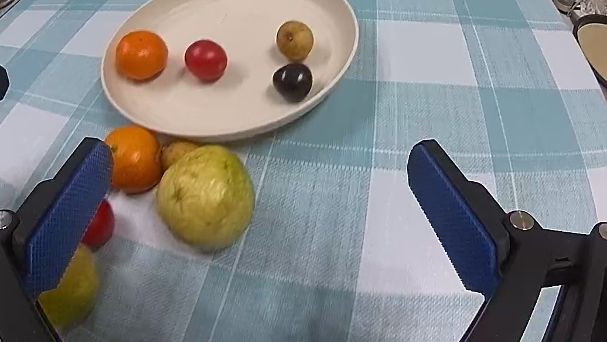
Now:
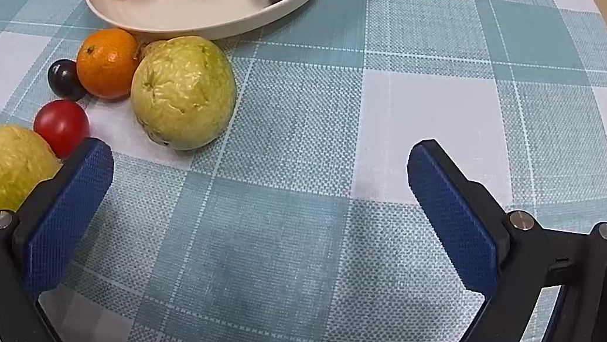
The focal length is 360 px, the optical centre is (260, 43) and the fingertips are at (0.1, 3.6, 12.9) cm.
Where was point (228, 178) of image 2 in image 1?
[246, 272]
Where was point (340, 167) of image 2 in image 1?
[348, 263]
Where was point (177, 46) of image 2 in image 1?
[201, 161]
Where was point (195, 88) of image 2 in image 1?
[219, 205]
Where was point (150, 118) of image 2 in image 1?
[177, 227]
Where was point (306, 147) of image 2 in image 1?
[317, 246]
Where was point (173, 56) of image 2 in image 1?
[198, 172]
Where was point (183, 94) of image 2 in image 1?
[208, 209]
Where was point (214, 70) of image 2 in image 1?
[236, 185]
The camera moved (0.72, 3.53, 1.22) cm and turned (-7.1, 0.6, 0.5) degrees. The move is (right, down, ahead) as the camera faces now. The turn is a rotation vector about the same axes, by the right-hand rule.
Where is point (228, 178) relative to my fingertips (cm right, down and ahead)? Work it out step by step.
Same point in image 1: (246, 272)
Lens distortion: too large to triangulate
Depth ≈ 16.2 cm
Right of the camera ≈ -1.5 cm
Down from the camera ≈ 6.4 cm
From the fingertips = (right, down, depth) - fingertips = (-1.5, 6.4, 16.2) - (0.1, 3.6, 12.9) = (-1.6, 2.8, 3.3) cm
Would closing now pinch that exact spot? no
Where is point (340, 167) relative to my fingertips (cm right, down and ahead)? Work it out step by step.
Same point in image 1: (348, 263)
Lens distortion: too large to triangulate
Depth ≈ 15.8 cm
Right of the camera ≈ 3.7 cm
Down from the camera ≈ 5.7 cm
From the fingertips = (right, down, depth) - fingertips = (3.7, 5.7, 15.8) - (0.1, 3.6, 12.9) = (3.6, 2.1, 2.9) cm
Would closing now pinch that exact spot? no
